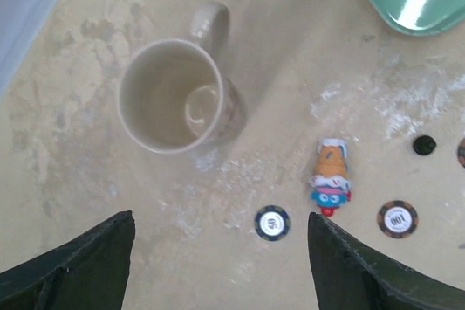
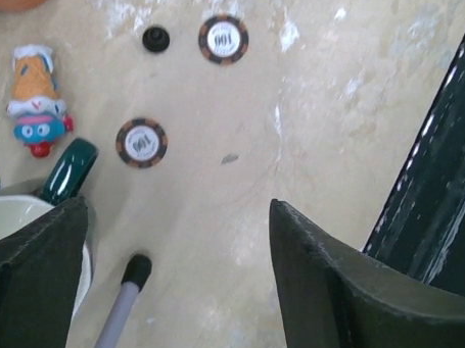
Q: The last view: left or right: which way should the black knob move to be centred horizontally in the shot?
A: Right.
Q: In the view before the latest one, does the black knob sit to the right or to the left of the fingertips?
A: Right.
